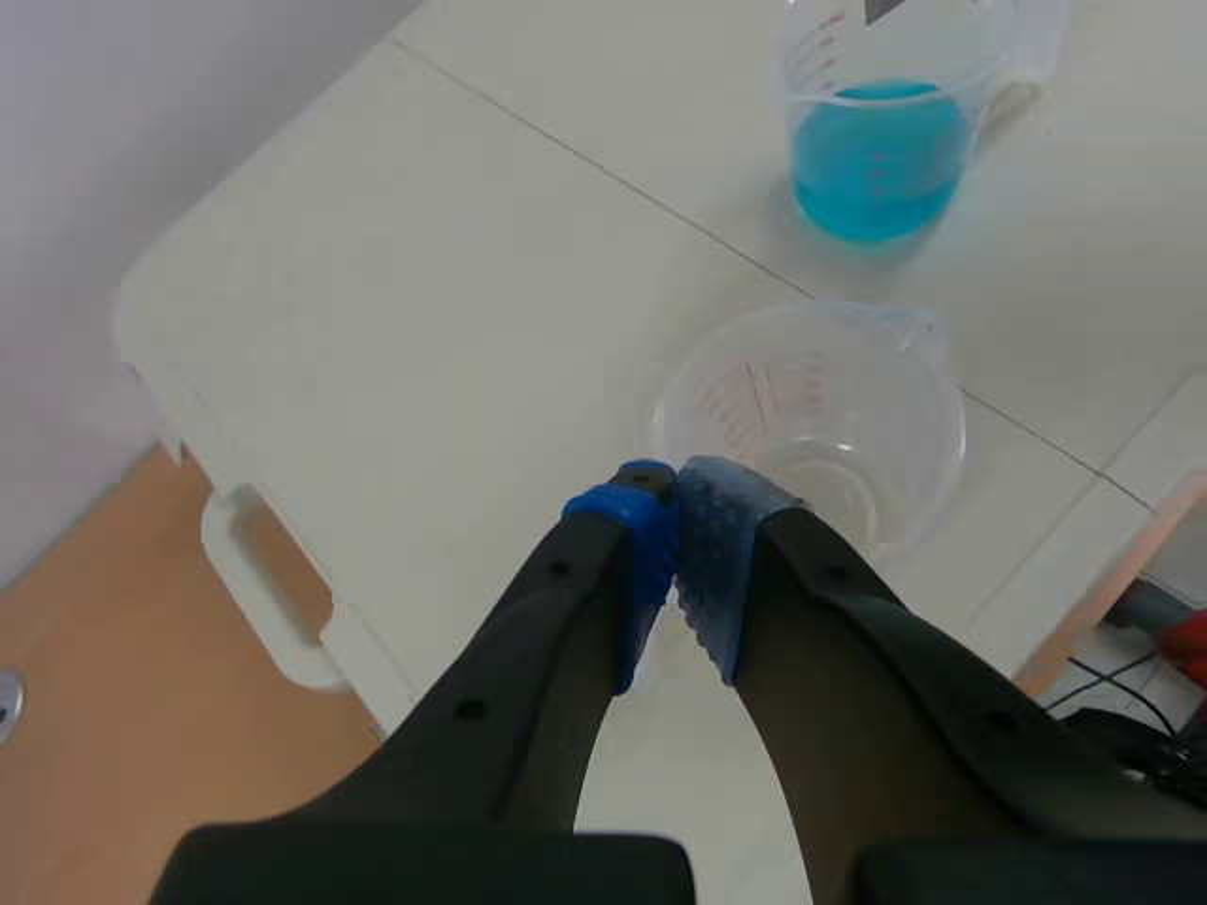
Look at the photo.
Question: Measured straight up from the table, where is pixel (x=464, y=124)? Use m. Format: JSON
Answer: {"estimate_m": 0.000}

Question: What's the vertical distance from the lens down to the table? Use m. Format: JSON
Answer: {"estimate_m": 0.295}

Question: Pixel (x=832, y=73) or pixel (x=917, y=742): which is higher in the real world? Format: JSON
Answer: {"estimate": "pixel (x=917, y=742)"}

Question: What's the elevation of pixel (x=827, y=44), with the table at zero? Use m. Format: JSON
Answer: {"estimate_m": 0.052}

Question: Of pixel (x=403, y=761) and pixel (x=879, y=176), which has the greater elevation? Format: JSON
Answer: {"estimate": "pixel (x=403, y=761)"}

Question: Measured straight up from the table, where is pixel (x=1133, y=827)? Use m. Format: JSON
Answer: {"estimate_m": 0.235}

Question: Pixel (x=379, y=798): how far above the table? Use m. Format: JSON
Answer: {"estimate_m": 0.244}

